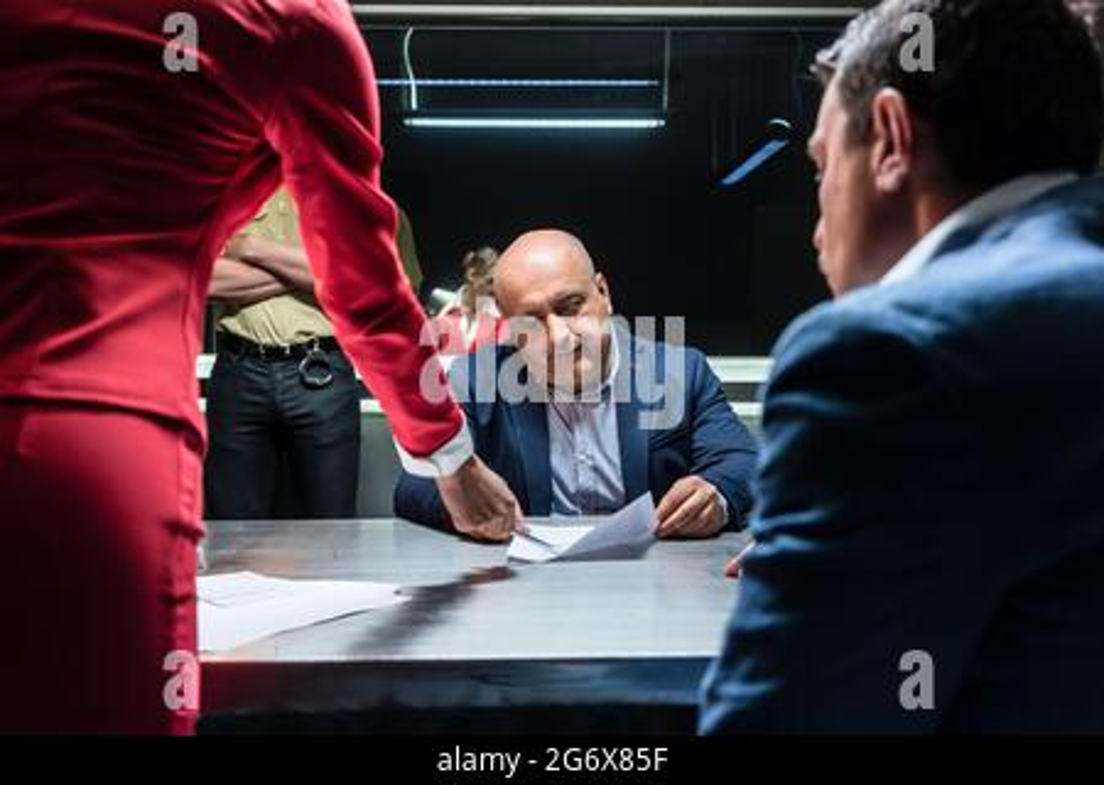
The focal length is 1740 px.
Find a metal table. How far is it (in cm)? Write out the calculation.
Location: (474, 624)
Endpoints: (204, 658), (724, 624)
Span in pixels = √((724 - 204)² + (658 - 624)²) = 521 px
Physical span ≈ 66.5 cm
Distance from the camera = focal length · physical span / span in pixels = 1740 · 66.5 / 521 = 222.1 cm
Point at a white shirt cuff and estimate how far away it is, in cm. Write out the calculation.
Location: (440, 457)
Endpoints: (406, 469), (474, 445)
Span in pixels = √((474 - 406)² + (469 - 445)²) = 72 px
Physical span ≈ 10.0 cm
Distance from the camera = focal length · physical span / span in pixels = 1740 · 10.0 / 72 = 241.7 cm
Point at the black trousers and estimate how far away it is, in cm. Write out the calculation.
Location: (280, 440)
Endpoints: (236, 352), (317, 516)
Span in pixels = √((317 - 236)² + (516 - 352)²) = 183 px
Physical span ≈ 44.5 cm
Distance from the camera = focal length · physical span / span in pixels = 1740 · 44.5 / 183 = 423.1 cm
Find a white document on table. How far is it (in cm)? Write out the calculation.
Location: (276, 607)
Endpoints: (199, 614), (401, 597)
Span in pixels = √((401 - 199)² + (614 - 597)²) = 203 px
Physical span ≈ 27.1 cm
Distance from the camera = focal length · physical span / span in pixels = 1740 · 27.1 / 203 = 232.3 cm
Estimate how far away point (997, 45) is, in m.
1.775
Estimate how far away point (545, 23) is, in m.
5.208
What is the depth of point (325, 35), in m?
2.037
